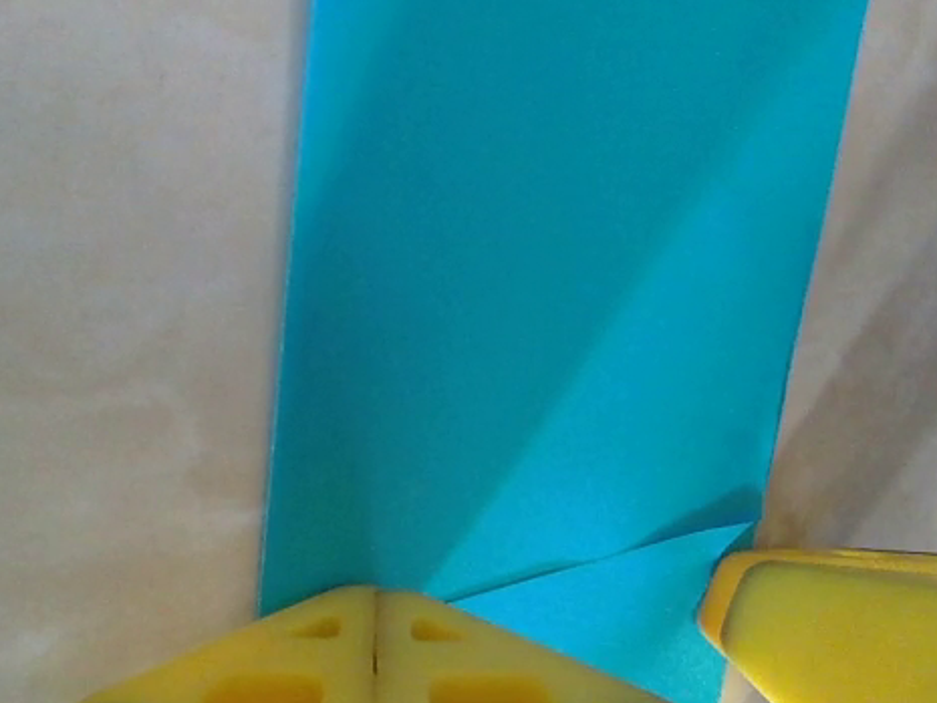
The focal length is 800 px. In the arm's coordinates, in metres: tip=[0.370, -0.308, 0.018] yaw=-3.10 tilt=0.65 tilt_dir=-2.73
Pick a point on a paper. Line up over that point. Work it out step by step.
Paper: pixel (547, 214)
Spot straight below the gripper: (367, 623)
Error right in the picture: about 0.025 m
Error up in the picture: about 0.047 m
Picture right, in the arm's axes = (cos(yaw), sin(yaw)) = (cos(-3.10), sin(-3.10)) = (-0.999, -0.042)
Picture up, in the arm's axes = (-sin(yaw), cos(yaw)) = (0.042, -0.999)
Move = error right * picture right + error up * picture up = 0.025 * (-0.999, -0.042) + 0.047 * (0.042, -0.999) = (-0.023, -0.048) m
Goal = tip + move = (0.370, -0.308) + (-0.023, -0.048) = (0.347, -0.356) m
Distance to move = sqrt((-0.023)^2 + (-0.048)^2) = 0.053 m
Lined up to begin with (within 0.02 m)? 0.053 >= 0.02, so no
